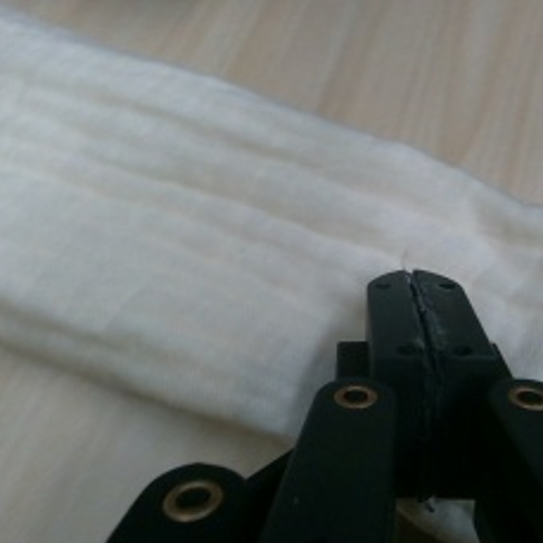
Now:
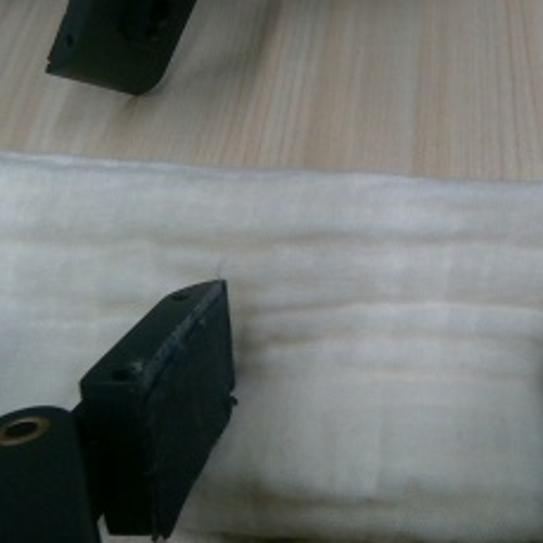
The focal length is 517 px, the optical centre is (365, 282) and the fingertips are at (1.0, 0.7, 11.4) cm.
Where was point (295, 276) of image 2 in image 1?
[130, 138]
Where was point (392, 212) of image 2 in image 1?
[227, 113]
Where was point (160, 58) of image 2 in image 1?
out of view
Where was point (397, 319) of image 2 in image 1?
[203, 204]
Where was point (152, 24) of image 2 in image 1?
out of view
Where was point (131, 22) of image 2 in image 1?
out of view
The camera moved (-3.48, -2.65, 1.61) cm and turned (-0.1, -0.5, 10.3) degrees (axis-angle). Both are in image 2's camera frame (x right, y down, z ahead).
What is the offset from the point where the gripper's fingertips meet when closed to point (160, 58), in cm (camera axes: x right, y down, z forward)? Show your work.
Match in image 1: out of view, so can't triangulate
Depth by eye ≈ 13.4 cm
Right of the camera = (x - centre x) · depth / focal length = (160 - 365) · 13.4 / 517 = -5.3 cm
Down from the camera = (y - centre y) · depth / focal length = (58 - 282) · 13.4 / 517 = -5.8 cm
From the fingertips = (right, down, depth) - fingertips = (-5.3, -5.8, 13.4) - (1.0, 0.7, 11.4) = (-6.3, -6.5, 2.0) cm
If I closed now, would that point be between the fingertips? no
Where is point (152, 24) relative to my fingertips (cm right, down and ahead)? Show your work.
Match in image 1: out of view, so can't triangulate
Depth by eye ≈ 12.7 cm
Right of the camera = (x - centre x) · depth / focal length = (152 - 365) · 12.7 / 517 = -5.2 cm
Down from the camera = (y - centre y) · depth / focal length = (24 - 282) · 12.7 / 517 = -6.3 cm
From the fingertips = (right, down, depth) - fingertips = (-5.2, -6.3, 12.7) - (1.0, 0.7, 11.4) = (-6.2, -7.0, 1.3) cm
If I closed now, would that point be between the fingertips? no
